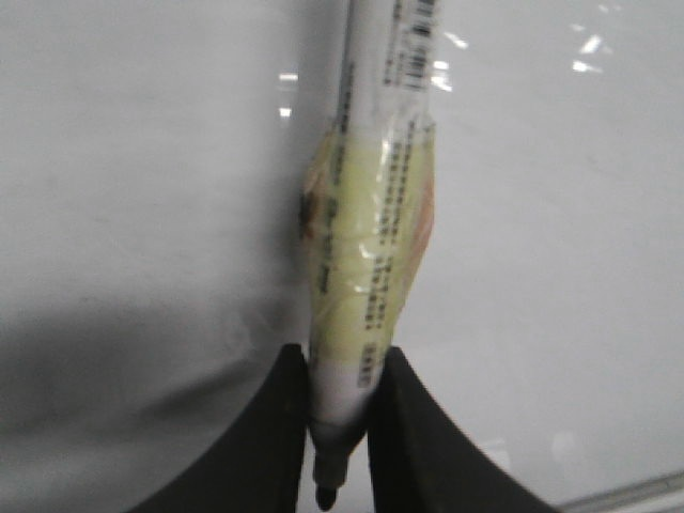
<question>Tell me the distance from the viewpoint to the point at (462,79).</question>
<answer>Roughly 12.6 centimeters</answer>
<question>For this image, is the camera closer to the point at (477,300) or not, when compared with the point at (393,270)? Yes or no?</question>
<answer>No</answer>
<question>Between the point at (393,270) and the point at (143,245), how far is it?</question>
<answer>Roughly 6.4 centimeters</answer>
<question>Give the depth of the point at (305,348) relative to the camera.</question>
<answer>Roughly 14.0 centimeters</answer>
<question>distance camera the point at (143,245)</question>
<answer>Roughly 12.5 centimeters</answer>
